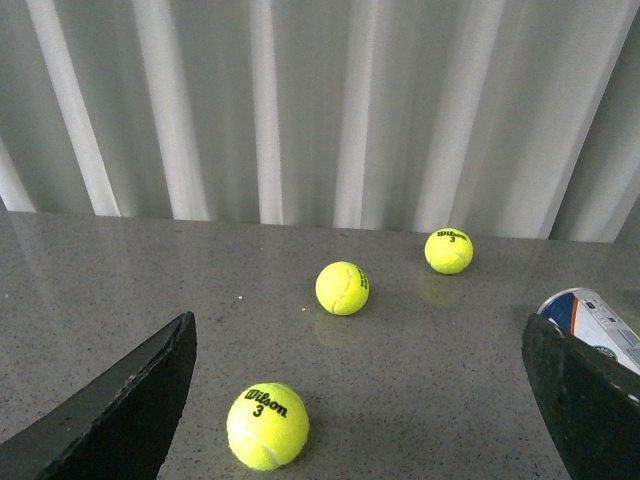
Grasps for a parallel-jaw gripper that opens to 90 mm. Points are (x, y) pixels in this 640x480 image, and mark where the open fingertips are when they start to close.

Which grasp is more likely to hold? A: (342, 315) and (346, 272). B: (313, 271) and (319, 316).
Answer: A

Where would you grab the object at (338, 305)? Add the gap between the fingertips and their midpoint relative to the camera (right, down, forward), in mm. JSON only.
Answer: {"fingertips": [[312, 285], [373, 289]], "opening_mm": 76, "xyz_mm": [29, 52, 503]}

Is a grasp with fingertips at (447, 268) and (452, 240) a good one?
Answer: Yes

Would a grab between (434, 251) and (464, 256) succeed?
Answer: No

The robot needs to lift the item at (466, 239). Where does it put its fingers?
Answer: [[421, 249], [477, 257]]

